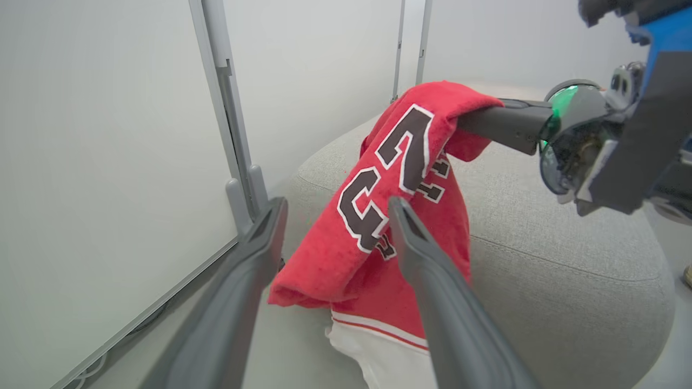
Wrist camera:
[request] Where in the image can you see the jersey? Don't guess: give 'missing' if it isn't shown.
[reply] (x=373, y=178)
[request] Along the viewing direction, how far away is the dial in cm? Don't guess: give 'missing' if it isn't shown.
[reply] missing
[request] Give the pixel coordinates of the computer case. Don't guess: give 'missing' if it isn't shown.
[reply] missing
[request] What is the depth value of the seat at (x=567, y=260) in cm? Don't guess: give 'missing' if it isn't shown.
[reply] 28.0 centimetres.
